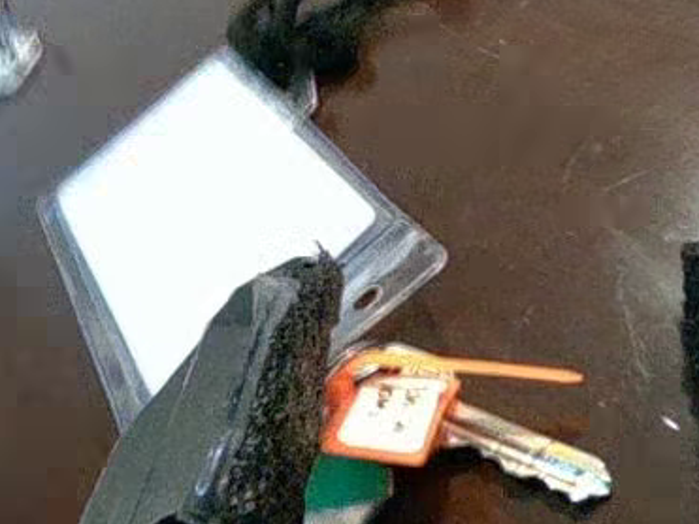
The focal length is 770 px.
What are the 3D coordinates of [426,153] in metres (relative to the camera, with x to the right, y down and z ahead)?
(0.015, -0.021, 0.145)

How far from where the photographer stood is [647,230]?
11.8cm

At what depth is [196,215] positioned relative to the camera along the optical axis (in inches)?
6.45

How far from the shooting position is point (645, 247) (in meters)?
0.117

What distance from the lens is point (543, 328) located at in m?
0.117

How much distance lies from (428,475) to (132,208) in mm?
95

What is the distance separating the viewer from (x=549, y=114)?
13.8cm

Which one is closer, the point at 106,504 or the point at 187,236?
the point at 106,504

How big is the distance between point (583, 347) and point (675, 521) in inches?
1.06

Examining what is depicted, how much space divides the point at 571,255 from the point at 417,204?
0.032 metres

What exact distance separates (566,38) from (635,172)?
3.6 centimetres

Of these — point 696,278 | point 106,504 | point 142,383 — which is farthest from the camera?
point 142,383

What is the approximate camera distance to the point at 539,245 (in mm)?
125

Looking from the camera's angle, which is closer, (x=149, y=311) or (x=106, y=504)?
(x=106, y=504)

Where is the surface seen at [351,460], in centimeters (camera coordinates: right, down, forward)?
(0.1, 2.8, 11.2)

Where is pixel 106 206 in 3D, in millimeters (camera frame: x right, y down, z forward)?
(-54, -13, 179)

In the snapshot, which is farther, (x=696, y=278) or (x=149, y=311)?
(x=149, y=311)

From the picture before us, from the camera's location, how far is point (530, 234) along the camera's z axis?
0.416 ft

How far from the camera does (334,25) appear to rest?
6.78 inches

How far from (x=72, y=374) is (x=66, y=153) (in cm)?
6.8

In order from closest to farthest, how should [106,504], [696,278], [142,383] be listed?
[106,504]
[696,278]
[142,383]

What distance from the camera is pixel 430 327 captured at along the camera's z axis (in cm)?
12.6
